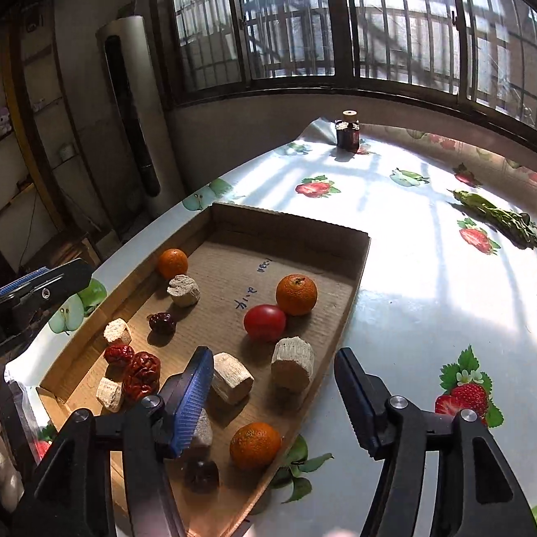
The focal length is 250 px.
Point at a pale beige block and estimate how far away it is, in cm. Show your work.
Pixel: (293, 363)
Endpoints: (271, 360), (313, 368)
Size in the image = √((313 − 271)² + (368 − 360)²) = 43 px
Real size ≈ 2.9 cm
Depth = focal length × real size / size in the image = 250 × 2.9 / 43 = 16.9 cm
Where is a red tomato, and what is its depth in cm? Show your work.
Pixel: (264, 322)
Endpoints: (244, 319), (285, 326)
Size in the image = √((285 − 244)² + (326 − 319)²) = 42 px
Real size ≈ 3.3 cm
Depth = focal length × real size / size in the image = 250 × 3.3 / 42 = 19.6 cm
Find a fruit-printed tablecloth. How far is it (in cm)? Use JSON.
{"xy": [462, 314], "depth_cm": 19.4}
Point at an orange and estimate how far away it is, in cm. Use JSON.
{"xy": [296, 294], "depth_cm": 20.0}
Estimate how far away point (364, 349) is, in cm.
19.0
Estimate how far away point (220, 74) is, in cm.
130.9
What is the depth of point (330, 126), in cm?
56.4
